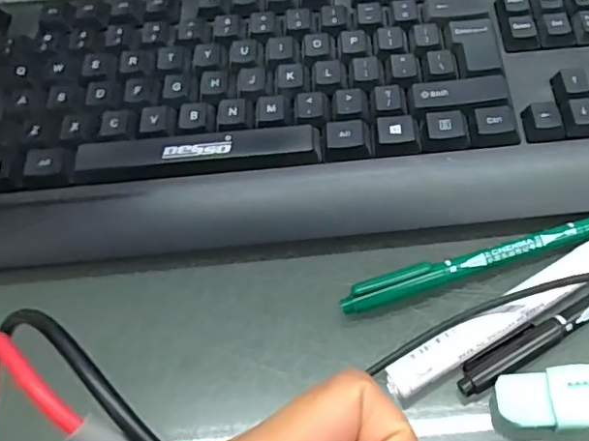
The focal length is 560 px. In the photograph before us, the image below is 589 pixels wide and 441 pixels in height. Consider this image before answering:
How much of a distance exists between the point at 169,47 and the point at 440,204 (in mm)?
165

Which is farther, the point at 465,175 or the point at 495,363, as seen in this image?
the point at 465,175

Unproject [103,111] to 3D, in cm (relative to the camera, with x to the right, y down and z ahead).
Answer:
(-9.1, -5.4, 29.7)

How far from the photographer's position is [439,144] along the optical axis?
0.258m

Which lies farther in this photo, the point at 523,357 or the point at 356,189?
the point at 356,189

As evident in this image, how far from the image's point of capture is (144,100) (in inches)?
11.64

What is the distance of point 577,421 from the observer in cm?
19.3

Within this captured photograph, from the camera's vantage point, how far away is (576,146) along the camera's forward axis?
0.822 feet

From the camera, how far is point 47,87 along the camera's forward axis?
0.309 metres

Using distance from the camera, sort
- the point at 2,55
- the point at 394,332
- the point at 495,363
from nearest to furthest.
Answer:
the point at 495,363
the point at 394,332
the point at 2,55

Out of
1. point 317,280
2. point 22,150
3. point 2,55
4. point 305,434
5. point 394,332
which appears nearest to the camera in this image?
point 305,434

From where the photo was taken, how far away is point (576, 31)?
27.0cm

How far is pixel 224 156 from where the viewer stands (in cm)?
27.3

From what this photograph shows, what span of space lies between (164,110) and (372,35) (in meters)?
0.112

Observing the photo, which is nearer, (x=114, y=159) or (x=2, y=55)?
(x=114, y=159)

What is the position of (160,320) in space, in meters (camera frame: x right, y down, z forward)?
(-0.058, 0.045, 0.267)

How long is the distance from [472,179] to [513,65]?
2.77 inches

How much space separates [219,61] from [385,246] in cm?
13.0

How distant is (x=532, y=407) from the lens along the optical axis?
0.651 ft

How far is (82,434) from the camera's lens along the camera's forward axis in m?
0.122

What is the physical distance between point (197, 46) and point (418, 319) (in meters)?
0.182

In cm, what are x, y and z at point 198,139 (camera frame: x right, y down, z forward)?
(-4.4, -3.9, 27.9)

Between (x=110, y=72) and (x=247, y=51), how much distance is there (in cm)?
7.0
